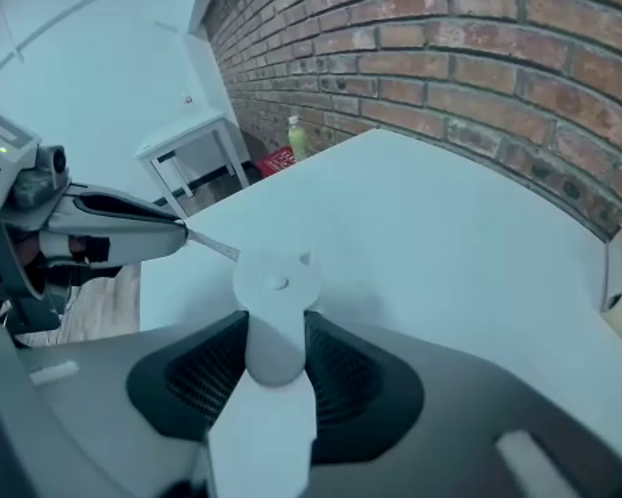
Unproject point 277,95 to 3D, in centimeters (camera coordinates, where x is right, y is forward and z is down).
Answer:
(-13.2, 73.5, -68.9)

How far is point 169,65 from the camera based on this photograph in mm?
961

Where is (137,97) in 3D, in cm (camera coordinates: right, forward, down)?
(-139.8, 98.2, -120.9)

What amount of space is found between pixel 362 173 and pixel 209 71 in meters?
1.79

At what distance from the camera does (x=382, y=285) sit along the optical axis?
8.40 inches

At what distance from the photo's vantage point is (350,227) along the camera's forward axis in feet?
0.88

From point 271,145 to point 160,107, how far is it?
3.728ft

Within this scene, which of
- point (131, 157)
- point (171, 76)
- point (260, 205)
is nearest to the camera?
point (260, 205)

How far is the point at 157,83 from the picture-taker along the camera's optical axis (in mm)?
1000

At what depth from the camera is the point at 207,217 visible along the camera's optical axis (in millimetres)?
324

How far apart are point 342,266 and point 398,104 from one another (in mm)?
399

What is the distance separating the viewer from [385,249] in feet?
0.78

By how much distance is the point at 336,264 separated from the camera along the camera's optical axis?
0.778ft

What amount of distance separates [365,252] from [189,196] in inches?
81.93

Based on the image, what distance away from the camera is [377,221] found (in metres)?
0.27

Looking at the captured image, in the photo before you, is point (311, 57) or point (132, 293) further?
point (132, 293)

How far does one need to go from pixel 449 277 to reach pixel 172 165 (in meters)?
2.13

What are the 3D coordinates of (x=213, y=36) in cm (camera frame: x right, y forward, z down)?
(-64.9, 84.5, -150.9)

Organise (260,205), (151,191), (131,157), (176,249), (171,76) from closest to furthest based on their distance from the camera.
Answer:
(176,249) → (260,205) → (171,76) → (131,157) → (151,191)

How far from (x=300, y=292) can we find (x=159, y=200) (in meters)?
2.26

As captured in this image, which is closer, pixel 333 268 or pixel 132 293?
pixel 333 268

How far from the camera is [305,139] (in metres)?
0.64

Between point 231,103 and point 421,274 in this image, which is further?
point 231,103
